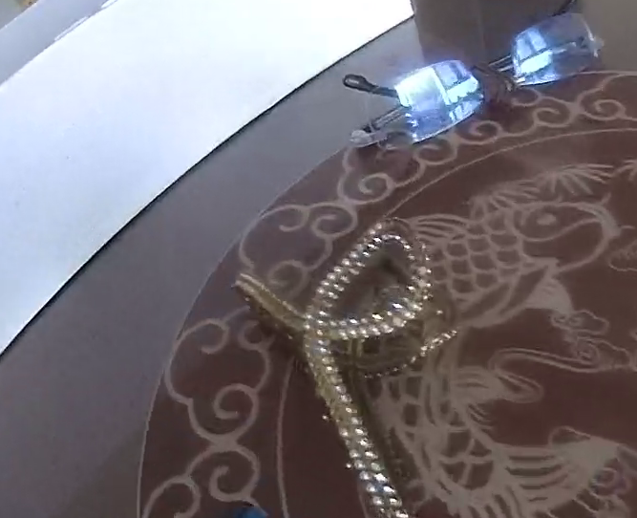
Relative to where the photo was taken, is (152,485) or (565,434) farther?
(152,485)

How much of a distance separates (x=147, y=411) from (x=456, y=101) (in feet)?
0.58

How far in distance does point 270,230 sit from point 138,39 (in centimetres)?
11.6

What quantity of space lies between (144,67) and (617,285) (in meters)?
0.23

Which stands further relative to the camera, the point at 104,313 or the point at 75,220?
the point at 75,220

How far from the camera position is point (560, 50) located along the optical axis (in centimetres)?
24.6

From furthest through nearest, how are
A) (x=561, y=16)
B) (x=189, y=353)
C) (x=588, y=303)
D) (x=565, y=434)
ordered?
(x=561, y=16) > (x=189, y=353) > (x=588, y=303) > (x=565, y=434)

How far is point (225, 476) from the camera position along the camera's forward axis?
168 mm

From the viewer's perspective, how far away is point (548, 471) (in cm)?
13.2

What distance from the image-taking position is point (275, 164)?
28.0 cm

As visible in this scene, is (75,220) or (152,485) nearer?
(152,485)

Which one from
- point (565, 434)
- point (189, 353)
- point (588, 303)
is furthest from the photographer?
point (189, 353)

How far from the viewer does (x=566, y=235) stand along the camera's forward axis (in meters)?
0.18

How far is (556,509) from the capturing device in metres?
0.12

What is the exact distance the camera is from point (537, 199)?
0.661ft

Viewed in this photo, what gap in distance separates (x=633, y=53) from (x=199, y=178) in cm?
22.8

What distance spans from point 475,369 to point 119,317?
0.507 ft

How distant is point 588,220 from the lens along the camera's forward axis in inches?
7.33

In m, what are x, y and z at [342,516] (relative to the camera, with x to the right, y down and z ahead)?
(0.004, 0.067, 0.145)

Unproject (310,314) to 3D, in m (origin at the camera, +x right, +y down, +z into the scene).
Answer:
(-0.002, 0.015, 0.161)

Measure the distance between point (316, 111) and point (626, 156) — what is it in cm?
16.0

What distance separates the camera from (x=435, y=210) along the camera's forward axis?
216mm

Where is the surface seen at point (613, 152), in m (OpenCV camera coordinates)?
(0.112, -0.045, 0.206)
